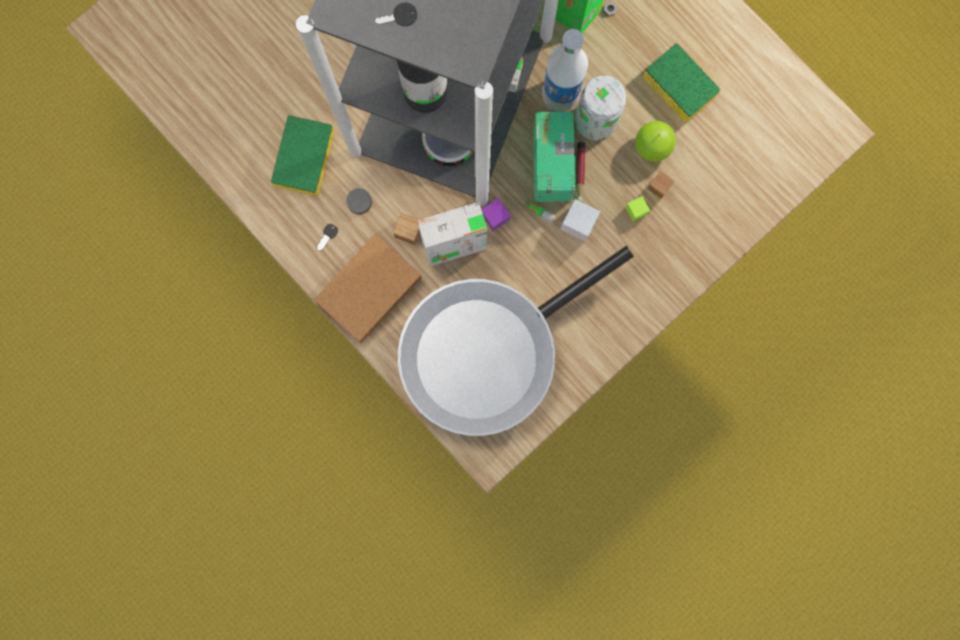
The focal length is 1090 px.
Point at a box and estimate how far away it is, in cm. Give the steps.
Pixel: (554, 157)
Edges: (553, 112), (554, 201)
Apparent span = sqrt((554 - 553)^2 + (201 - 112)^2) = 89 px
Real span ≈ 13.7 cm
Depth = focal length * real span / apparent span = 1090 * 13.7 / 89 = 167.8 cm
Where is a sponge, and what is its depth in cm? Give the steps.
Pixel: (681, 82)
Edges: (658, 58), (703, 106)
Apparent span = sqrt((703 - 658)^2 + (106 - 58)^2) = 66 px
Real span ≈ 10.5 cm
Depth = focal length * real span / apparent span = 1090 * 10.5 / 66 = 173.4 cm
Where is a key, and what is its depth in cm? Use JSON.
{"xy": [328, 234], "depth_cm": 172.8}
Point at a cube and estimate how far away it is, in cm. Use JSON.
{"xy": [495, 214], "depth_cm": 170.2}
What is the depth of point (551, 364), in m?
1.664
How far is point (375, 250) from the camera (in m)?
1.695
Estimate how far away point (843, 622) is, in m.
2.379
